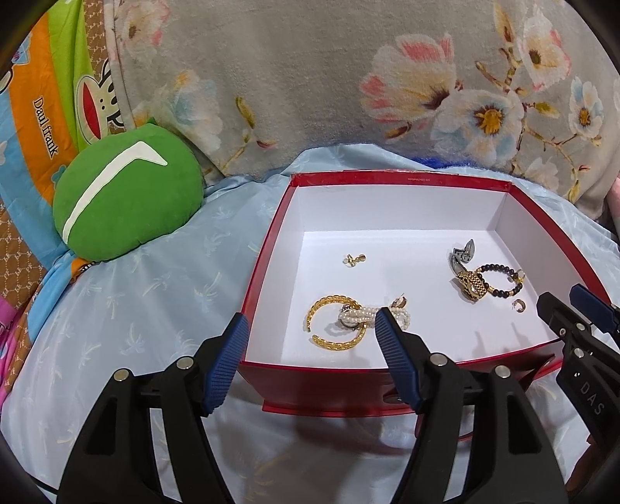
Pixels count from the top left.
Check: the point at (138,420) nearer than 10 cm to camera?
Yep.
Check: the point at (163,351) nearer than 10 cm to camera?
Nope.
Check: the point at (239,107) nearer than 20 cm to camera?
Nope.
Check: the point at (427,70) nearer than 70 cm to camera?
Yep.
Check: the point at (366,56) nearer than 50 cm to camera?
Yep.
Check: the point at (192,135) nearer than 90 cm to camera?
Yep.
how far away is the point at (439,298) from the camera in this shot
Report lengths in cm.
22.6 cm.
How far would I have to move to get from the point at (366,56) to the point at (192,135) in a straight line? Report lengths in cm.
37.6 cm.
